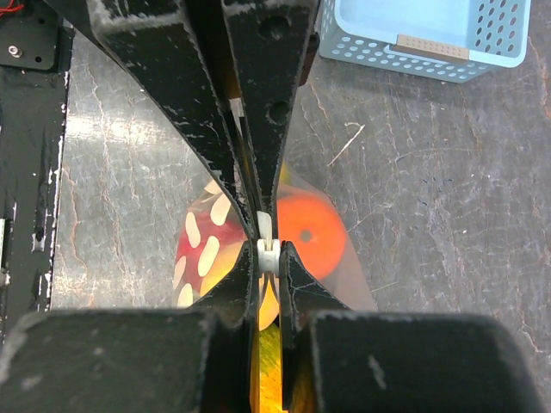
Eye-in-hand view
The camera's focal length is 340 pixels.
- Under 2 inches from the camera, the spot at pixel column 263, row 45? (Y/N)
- N
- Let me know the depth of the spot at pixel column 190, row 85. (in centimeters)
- 9.2 centimeters
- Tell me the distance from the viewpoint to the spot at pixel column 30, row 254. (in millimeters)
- 344 millimeters
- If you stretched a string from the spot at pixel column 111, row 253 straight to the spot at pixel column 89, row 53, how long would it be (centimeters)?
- 21.5 centimeters
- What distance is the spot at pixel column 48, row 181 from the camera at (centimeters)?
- 34.7 centimeters
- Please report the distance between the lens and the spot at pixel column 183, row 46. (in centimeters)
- 7.9 centimeters
